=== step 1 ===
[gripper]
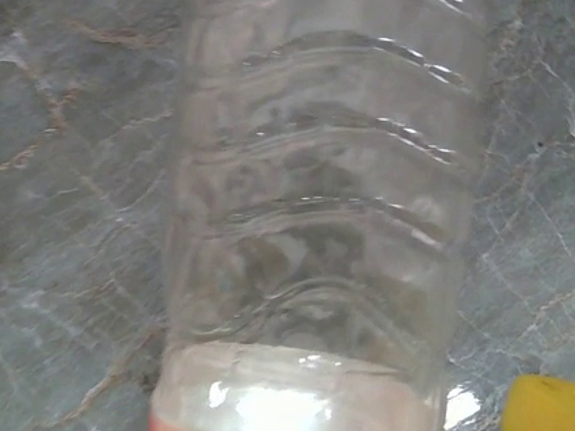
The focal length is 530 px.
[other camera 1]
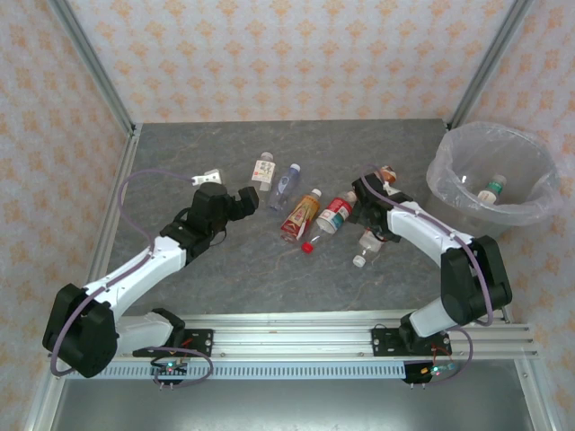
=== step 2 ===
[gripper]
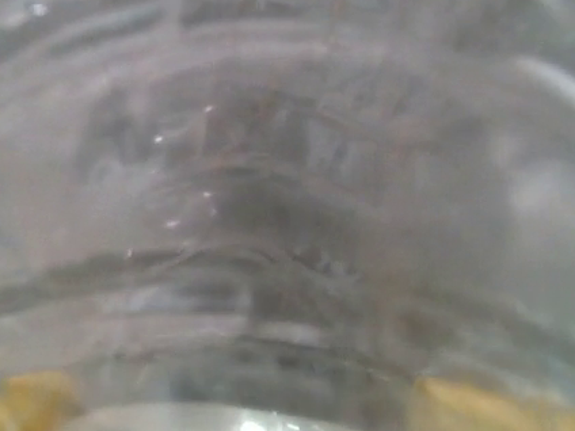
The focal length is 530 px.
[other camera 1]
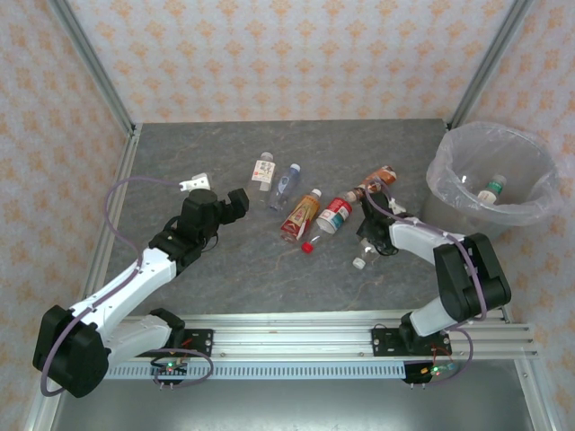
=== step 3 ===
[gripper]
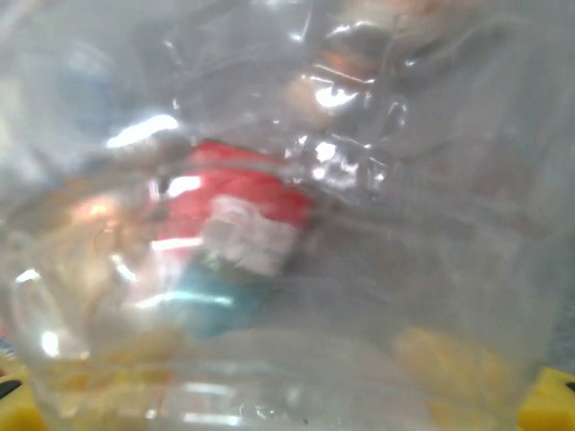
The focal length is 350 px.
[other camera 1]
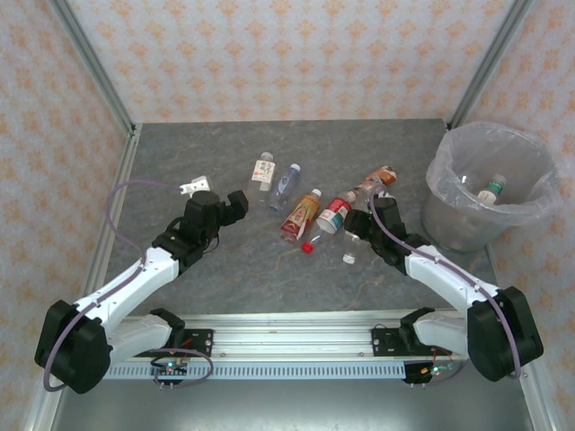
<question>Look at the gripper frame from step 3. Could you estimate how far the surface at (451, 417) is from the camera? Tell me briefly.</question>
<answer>Looks like 6.3 cm.</answer>
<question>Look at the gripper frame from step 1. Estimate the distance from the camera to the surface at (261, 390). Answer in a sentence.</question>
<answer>The surface at (261, 390) sits about 9.3 cm away.</answer>
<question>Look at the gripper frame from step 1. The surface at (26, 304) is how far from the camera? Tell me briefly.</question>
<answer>Somewhere near 14.7 cm.</answer>
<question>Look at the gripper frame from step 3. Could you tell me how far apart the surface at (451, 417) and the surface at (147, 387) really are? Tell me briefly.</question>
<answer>Approximately 5.8 cm.</answer>
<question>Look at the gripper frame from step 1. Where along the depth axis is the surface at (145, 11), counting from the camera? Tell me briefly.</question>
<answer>Roughly 14.8 cm.</answer>
